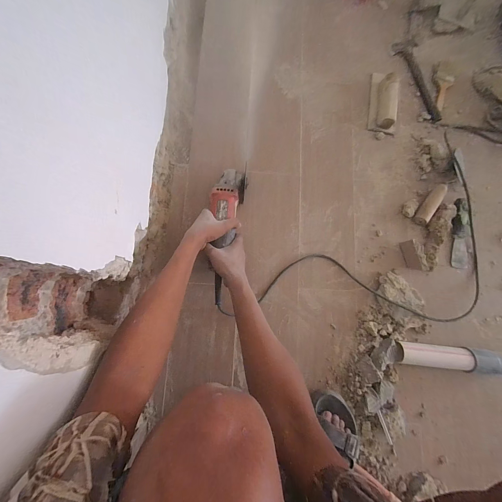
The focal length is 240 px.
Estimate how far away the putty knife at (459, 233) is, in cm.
62.7
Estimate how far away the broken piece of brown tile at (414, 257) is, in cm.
60.0
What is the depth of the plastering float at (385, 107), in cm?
67.2
